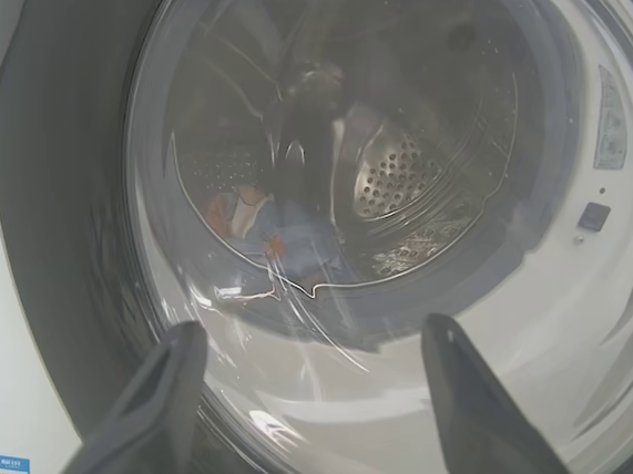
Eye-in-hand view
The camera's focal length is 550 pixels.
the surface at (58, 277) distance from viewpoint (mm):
348
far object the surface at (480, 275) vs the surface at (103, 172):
surface at (480, 275)
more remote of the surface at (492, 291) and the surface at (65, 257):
surface at (492, 291)
